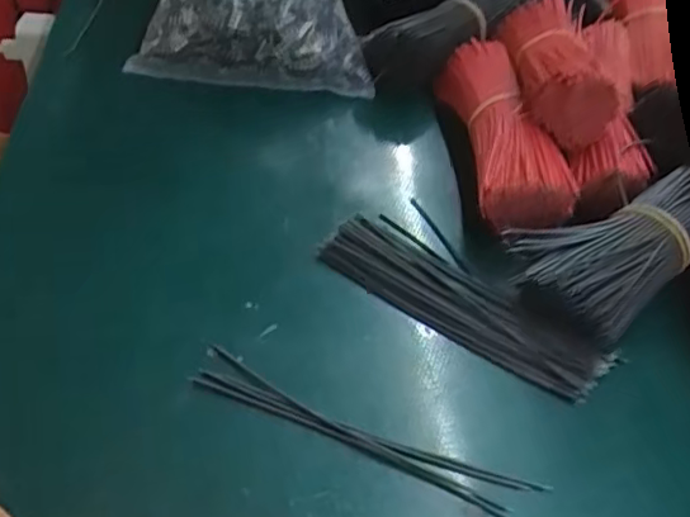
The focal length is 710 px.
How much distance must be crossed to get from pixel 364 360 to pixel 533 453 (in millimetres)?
67

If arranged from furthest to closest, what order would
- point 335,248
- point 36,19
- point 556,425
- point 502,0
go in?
point 36,19 → point 502,0 → point 335,248 → point 556,425

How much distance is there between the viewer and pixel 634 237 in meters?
0.276

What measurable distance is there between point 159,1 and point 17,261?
149mm

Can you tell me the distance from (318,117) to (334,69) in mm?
26

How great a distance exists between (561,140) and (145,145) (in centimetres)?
20.9

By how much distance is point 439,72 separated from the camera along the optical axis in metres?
0.372

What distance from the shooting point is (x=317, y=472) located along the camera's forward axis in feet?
0.751

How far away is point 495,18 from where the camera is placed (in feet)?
1.332

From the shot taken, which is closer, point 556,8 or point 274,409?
point 274,409

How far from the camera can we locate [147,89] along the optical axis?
0.370m

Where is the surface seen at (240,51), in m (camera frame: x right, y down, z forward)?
(-0.053, -0.106, 0.360)

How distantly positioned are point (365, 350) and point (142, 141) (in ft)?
0.596

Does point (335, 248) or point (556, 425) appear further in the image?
point (335, 248)

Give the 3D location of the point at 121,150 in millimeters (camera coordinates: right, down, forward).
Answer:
(-117, -57, 369)

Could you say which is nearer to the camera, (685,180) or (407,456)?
(407,456)

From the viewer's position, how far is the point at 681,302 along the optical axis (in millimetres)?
296

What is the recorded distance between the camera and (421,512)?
0.735 feet

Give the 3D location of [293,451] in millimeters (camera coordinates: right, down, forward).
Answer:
(-17, 63, 232)

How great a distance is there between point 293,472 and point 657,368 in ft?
0.487

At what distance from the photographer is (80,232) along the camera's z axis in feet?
1.185

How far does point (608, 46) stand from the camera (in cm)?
38.0

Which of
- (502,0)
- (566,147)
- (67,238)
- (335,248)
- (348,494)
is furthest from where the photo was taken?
(502,0)
